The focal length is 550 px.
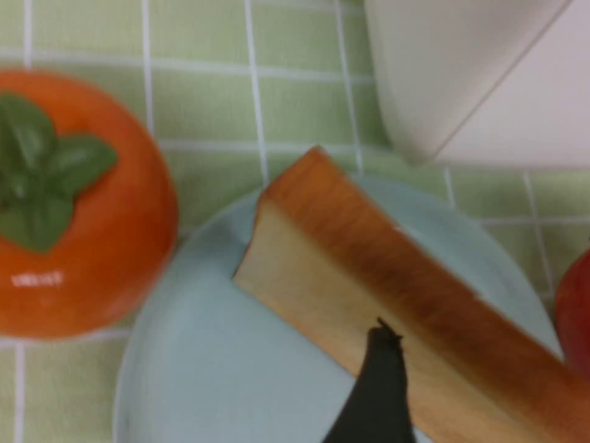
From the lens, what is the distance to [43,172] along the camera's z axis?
0.569 feet

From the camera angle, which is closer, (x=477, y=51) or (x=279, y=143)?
(x=477, y=51)

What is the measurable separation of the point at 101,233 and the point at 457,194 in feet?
0.59

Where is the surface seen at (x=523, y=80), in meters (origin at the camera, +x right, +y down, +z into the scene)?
(0.087, -0.053, 0.206)

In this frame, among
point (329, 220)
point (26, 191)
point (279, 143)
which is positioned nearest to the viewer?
point (329, 220)

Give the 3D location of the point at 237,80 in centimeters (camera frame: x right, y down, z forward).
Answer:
(-2.7, -6.7, 26.9)

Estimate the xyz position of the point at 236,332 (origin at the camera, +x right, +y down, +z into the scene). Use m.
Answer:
(-0.024, 0.045, 0.225)

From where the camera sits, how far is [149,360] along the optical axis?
0.675ft

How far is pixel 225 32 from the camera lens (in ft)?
0.91

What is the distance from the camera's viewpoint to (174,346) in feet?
0.70

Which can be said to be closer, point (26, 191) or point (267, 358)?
point (26, 191)

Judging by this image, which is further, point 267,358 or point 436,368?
point 267,358

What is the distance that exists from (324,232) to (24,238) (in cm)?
8.8

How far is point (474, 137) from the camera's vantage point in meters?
0.24

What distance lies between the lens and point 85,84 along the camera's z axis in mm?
195

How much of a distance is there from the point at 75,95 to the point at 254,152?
0.293 feet

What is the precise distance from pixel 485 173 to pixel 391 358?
0.729 feet

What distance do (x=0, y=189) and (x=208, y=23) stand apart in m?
0.14

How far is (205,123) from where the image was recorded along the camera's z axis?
25.8 centimetres

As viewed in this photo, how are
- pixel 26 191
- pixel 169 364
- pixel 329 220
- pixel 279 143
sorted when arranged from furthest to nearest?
pixel 279 143 → pixel 169 364 → pixel 26 191 → pixel 329 220

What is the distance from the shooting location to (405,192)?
0.834 ft

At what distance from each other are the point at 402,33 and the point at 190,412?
0.585 ft

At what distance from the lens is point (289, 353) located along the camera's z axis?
229 millimetres
